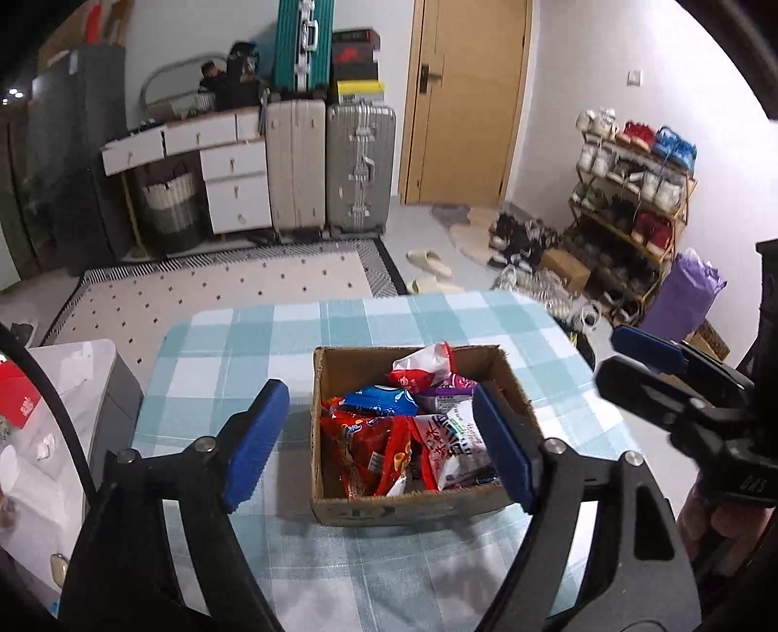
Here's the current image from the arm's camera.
Prompt: Does the part of the blue checked cloth at <209, 363> fall inside the left half of the frame?
A. yes
B. no
Response: A. yes

Prompt: To set a sponge in the same half of the image as the part of the blue checked cloth at <209, 363>, should the robot put it in the left or right half?
A. left
B. right
Response: A. left

